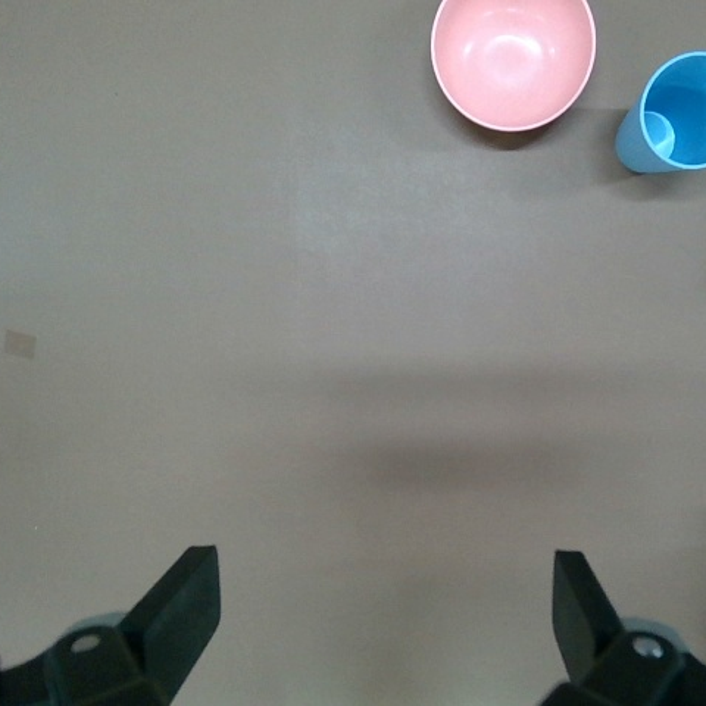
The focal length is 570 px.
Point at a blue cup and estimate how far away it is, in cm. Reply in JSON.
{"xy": [692, 116], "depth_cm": 48.1}
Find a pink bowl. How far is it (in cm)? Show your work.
Location: (511, 59)
Edges: (433, 65), (592, 65)
Span in pixels = 592 - 433 = 159 px
Actual span ≈ 13.1 cm
Distance = focal length × actual span / span in pixels = 570 × 13.1 / 159 = 47.0 cm
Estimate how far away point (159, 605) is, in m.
0.12
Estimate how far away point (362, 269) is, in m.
0.54
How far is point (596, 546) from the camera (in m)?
0.58
